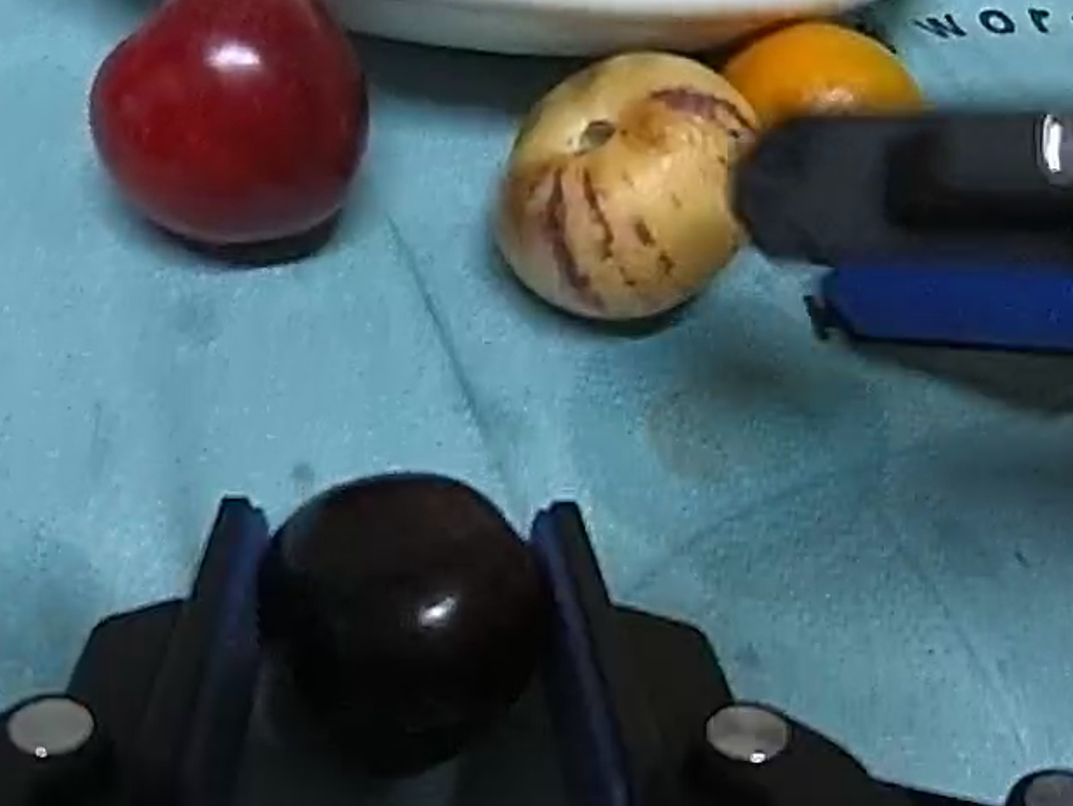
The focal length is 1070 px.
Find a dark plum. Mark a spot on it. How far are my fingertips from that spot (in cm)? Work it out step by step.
Where the fingertips would meet: at (392, 538), depth ≈ 13.1 cm
Dark plum: at (403, 617), depth ≈ 10.0 cm
Ahead = object depth - fingertip depth = 10.0 - 13.1 = -3.1 cm
Right of the fingertips ≈ 0.1 cm
Down from the fingertips ≈ 0.0 cm
Straight-line distance = √(ahead² + right² + down²) = √((-3.1)² + 0.1² + 0.0²) = 3.1 cm
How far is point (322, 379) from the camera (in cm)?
14.6
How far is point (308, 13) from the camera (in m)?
0.147
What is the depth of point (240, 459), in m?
0.137
